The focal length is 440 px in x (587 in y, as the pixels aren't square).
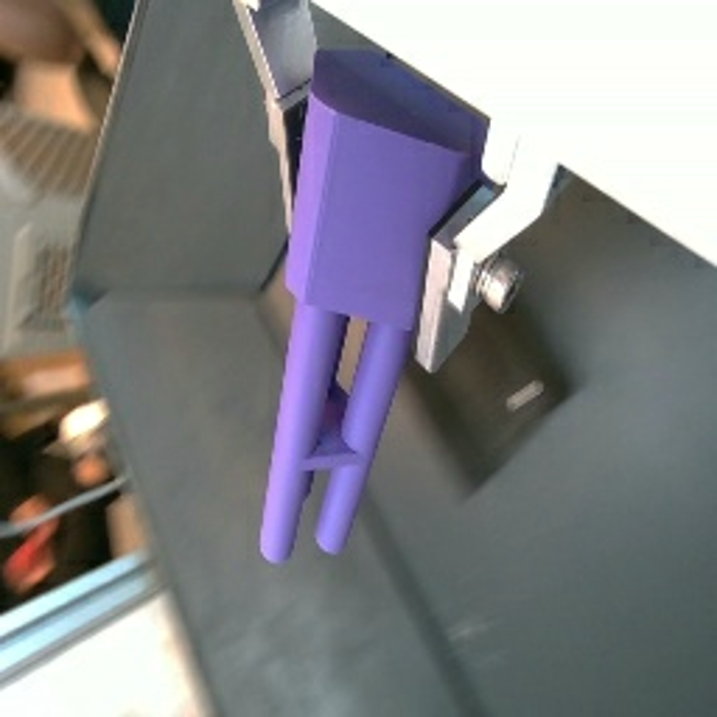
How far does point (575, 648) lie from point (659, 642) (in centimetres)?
6.1

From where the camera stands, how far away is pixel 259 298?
557mm

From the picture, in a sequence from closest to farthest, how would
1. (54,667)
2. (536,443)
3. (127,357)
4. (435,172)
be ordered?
(435,172), (536,443), (54,667), (127,357)

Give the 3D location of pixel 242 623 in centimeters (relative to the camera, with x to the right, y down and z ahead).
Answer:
(-10.9, 20.0, 43.8)

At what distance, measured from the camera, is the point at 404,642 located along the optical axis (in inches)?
16.89

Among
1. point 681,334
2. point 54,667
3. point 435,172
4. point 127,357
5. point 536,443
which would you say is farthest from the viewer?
point 127,357

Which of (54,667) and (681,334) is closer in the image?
(681,334)

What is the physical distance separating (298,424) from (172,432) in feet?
1.281

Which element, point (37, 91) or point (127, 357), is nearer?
point (127, 357)

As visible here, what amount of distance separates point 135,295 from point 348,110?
53.5cm

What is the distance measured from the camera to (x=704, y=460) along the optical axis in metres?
0.300

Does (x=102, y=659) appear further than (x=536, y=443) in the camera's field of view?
Yes

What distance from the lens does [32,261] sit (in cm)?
140.2

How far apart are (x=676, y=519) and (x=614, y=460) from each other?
0.047m

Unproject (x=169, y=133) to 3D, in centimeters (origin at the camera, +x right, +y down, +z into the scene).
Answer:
(-19.3, -18.0, 46.2)

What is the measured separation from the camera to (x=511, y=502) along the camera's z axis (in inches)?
15.07

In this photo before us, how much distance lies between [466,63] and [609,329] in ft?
1.015

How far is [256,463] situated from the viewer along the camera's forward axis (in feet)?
1.594

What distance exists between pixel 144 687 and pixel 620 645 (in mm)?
465

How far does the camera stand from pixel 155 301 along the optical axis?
0.554m

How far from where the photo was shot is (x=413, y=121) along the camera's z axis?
10.9 centimetres

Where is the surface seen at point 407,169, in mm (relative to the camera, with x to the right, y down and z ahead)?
(14, -34, 104)

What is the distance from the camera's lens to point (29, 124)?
122.6 centimetres
